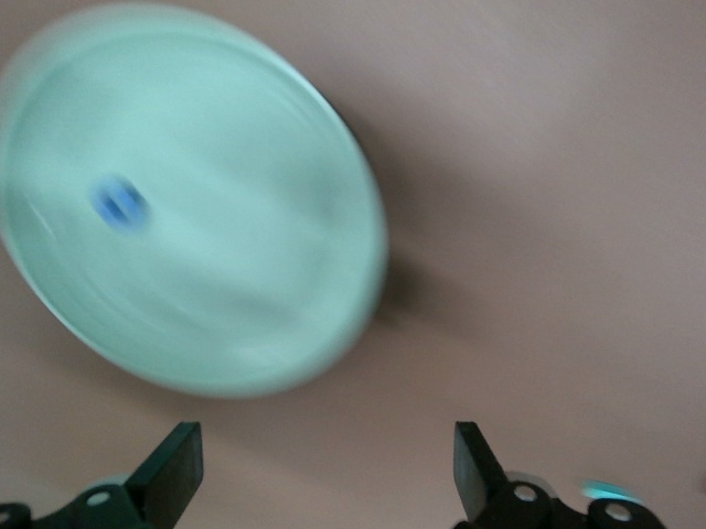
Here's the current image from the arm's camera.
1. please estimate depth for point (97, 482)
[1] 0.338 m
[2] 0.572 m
[1]
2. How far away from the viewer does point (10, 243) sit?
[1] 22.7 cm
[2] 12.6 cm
[1]
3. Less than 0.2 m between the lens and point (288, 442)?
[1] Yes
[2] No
[2]
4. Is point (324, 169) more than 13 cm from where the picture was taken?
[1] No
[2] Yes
[2]
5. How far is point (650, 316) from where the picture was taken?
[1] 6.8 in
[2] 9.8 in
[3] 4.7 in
[2]
